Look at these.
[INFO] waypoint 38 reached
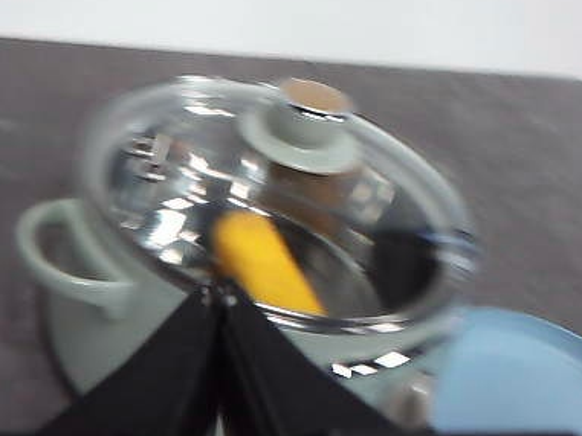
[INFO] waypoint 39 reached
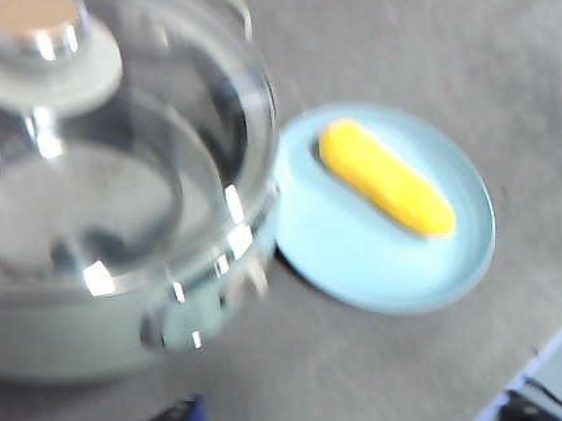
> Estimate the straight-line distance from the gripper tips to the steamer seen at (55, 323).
I'd put it at 21.3 centimeters.
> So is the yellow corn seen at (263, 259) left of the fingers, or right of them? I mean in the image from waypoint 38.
Hmm, right.
